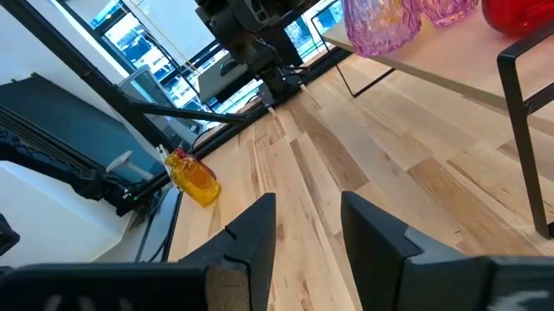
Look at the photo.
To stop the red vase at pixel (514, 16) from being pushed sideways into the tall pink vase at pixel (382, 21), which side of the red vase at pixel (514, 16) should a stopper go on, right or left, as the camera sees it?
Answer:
Left.
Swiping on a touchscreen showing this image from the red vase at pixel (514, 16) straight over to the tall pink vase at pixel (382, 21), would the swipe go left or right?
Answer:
Left.
